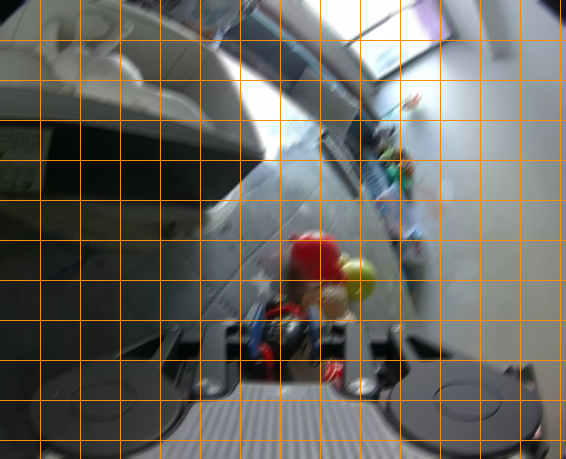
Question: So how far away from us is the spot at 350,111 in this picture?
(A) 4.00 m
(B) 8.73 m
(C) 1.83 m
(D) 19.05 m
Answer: (C)

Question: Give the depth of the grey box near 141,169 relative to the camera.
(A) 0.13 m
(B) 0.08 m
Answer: (A)

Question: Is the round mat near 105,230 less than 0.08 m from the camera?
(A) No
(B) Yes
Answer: (A)

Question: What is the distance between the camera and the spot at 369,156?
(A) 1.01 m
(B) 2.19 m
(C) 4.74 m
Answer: (B)

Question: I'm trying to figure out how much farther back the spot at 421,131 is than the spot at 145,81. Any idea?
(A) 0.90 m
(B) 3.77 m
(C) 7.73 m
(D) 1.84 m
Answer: (D)

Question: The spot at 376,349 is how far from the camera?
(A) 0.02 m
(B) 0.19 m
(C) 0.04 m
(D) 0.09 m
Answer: (D)

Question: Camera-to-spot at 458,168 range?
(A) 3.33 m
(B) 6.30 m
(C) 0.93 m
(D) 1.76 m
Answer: (D)

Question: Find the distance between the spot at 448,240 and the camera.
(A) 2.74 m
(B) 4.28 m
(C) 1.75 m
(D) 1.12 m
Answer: (C)

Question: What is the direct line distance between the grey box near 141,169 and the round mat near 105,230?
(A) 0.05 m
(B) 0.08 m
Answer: (A)

